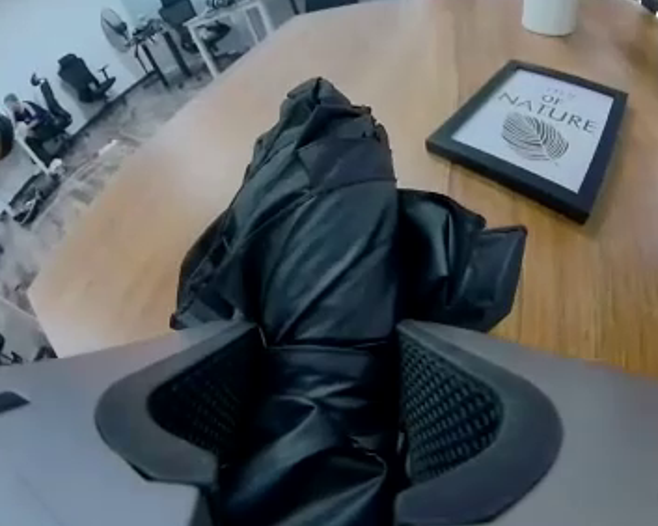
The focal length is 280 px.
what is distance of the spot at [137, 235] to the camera approx. 30.8 centimeters
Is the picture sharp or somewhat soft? It is somewhat soft, with fine details blurred, especially in the background.
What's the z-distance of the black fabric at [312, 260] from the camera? approx. 10.3 centimeters
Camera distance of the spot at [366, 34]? approx. 42.7 centimeters
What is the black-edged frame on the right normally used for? It is normally used to display a picture or print.
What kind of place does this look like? It looks like an office, with desks and chairs in the background.
